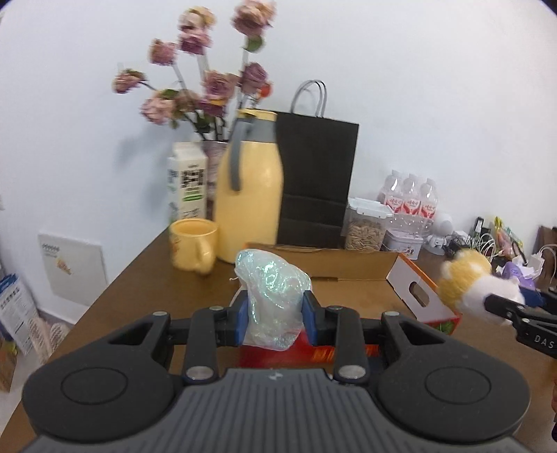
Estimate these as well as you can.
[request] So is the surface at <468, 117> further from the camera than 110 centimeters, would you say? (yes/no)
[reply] no
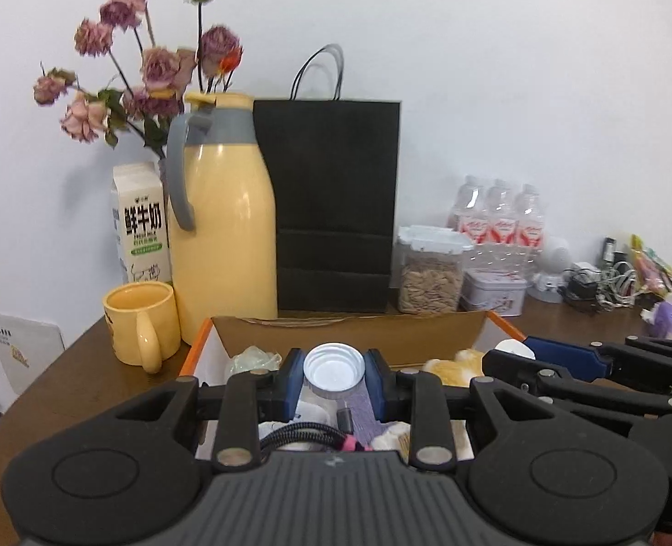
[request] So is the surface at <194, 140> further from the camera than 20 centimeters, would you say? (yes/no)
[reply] yes
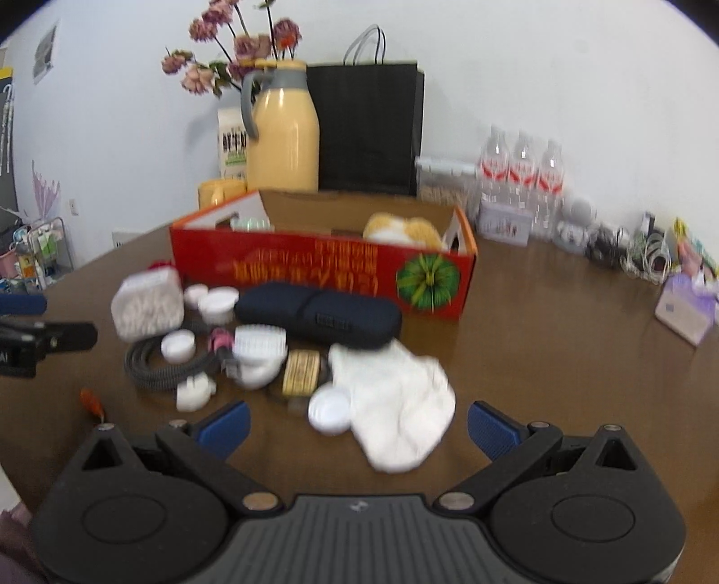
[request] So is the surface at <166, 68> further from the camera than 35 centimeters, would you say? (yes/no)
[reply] yes
